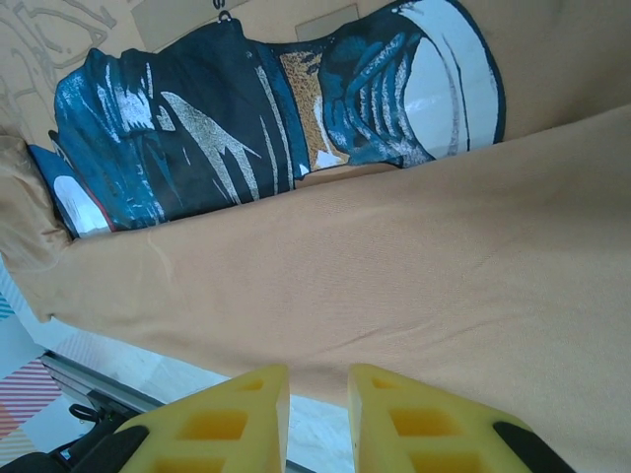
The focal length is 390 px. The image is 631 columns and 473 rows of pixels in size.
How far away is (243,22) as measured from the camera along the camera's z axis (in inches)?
5.02

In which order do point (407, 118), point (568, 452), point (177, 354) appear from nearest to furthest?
point (407, 118) < point (568, 452) < point (177, 354)

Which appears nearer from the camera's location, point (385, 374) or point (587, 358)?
point (385, 374)

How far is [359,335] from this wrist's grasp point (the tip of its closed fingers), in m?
0.076

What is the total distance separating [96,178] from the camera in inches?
9.38

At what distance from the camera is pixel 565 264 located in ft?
0.345

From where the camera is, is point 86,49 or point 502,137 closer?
point 502,137

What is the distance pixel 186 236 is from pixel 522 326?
0.529ft

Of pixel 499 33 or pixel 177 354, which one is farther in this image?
pixel 177 354

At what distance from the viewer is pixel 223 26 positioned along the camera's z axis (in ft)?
0.435

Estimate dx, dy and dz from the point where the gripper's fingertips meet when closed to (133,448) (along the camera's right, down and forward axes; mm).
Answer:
(-28, -3, -35)

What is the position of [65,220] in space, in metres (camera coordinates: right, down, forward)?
(-0.192, -0.014, 0.300)

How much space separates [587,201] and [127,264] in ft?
0.860

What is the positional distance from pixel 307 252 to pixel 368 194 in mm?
42

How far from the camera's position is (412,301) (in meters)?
0.141

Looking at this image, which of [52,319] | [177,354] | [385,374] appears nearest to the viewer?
[385,374]

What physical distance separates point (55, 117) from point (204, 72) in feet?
0.460

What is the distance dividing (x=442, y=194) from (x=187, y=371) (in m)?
0.258

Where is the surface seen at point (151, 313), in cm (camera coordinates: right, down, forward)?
(-11.8, 5.6, 28.6)

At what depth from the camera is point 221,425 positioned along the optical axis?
7.2 centimetres

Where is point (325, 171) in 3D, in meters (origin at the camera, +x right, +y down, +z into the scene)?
(0.005, -0.023, 0.137)

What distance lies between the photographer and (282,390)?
7.8 cm

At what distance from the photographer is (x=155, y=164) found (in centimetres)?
19.4

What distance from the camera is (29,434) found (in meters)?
0.659

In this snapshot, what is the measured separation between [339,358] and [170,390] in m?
0.233

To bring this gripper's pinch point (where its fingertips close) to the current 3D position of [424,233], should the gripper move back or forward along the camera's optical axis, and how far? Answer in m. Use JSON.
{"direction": "forward", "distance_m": 0.032}

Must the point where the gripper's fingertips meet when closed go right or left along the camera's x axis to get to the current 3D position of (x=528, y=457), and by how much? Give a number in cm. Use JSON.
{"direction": "right", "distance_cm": 2.9}
